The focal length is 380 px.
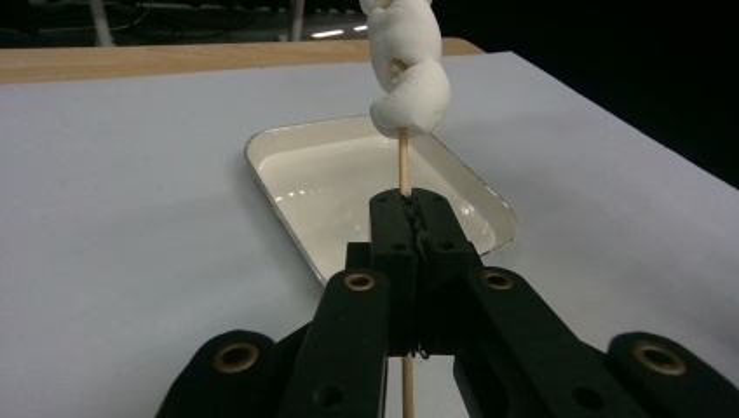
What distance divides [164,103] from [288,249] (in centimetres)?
16.9

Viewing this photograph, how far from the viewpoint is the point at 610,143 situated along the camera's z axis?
1.392 feet

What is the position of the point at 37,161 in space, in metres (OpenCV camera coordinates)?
(-0.198, -0.029, 0.223)

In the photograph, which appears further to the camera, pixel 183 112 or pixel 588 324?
pixel 183 112

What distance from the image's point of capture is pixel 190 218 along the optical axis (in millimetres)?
219

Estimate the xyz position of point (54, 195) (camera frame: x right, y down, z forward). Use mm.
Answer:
(-175, -8, 209)

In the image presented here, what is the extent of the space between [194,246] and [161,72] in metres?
0.233

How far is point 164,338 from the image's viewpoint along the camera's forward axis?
0.169 meters

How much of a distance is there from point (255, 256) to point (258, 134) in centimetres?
9.1

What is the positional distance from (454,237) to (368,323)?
0.030 m

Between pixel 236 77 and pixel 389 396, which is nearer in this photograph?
pixel 389 396

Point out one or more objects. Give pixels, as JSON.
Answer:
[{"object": "thin wooden stick", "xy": [403, 164]}]

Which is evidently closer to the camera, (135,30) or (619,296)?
(619,296)

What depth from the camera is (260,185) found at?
0.227m

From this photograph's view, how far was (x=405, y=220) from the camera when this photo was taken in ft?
0.294

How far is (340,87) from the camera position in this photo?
37.0 centimetres

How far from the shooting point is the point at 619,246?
0.293 m

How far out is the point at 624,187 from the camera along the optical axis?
0.362 m
